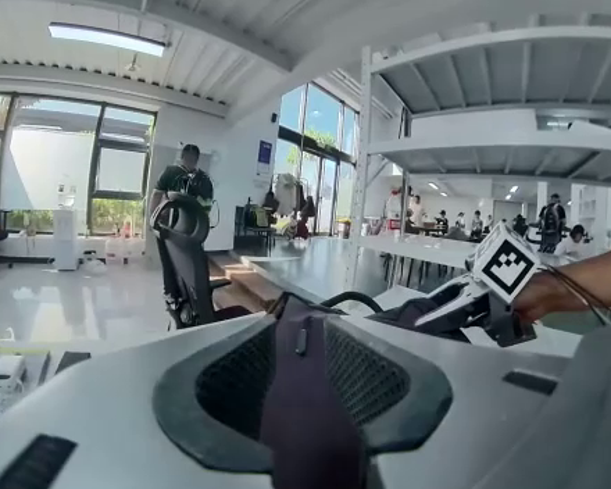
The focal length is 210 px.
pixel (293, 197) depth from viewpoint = 4.64 m
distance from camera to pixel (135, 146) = 2.69 m
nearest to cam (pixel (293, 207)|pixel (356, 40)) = Pixel (356, 40)
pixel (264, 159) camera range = 4.10 m
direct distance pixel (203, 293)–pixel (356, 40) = 2.26 m
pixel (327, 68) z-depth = 1.77 m
